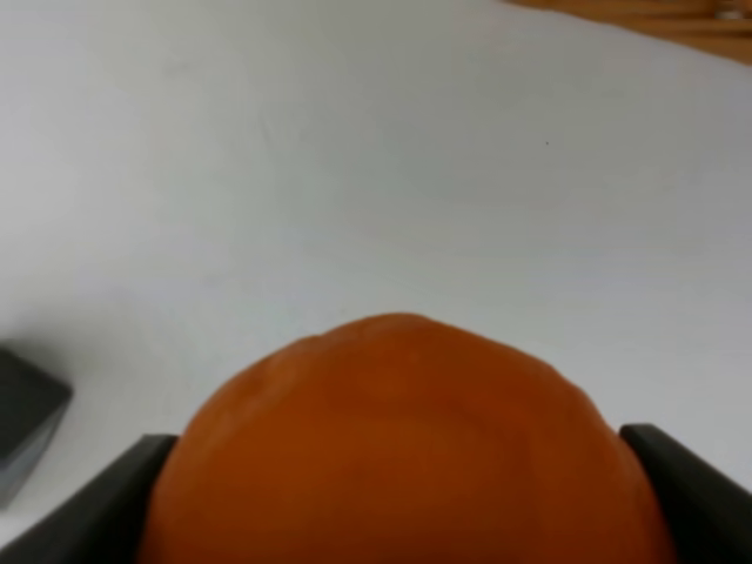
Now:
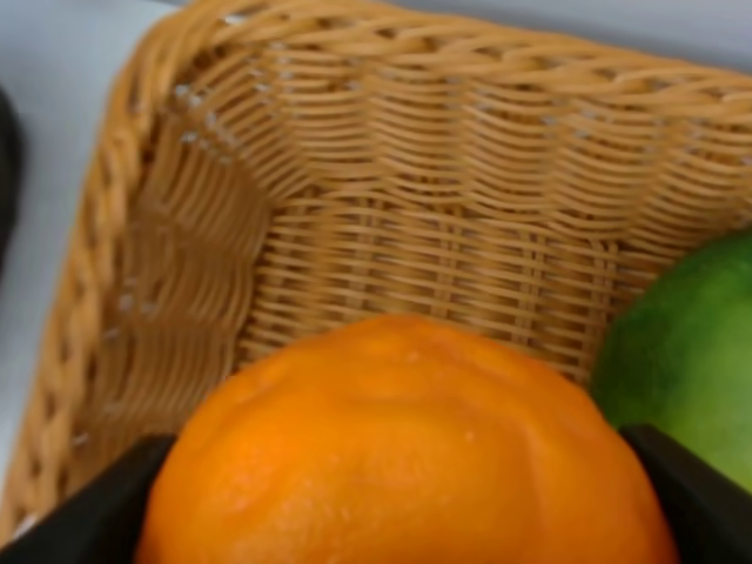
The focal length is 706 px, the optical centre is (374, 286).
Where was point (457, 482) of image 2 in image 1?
moved
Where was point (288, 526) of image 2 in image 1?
moved
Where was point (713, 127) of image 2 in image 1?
out of view
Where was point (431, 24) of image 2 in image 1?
out of view
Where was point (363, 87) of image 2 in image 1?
out of view
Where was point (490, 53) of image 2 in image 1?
out of view
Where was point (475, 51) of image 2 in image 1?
out of view
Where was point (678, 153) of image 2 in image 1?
out of view
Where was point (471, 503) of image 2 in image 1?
moved
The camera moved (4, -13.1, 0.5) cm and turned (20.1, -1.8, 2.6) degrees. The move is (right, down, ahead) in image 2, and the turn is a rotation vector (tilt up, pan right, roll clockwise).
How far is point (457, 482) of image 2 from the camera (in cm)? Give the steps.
Match in image 1: it moved, so can't triangulate
Depth ≈ 8.5 cm
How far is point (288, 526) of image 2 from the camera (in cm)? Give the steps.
Match in image 1: it moved, so can't triangulate
Depth ≈ 8.2 cm
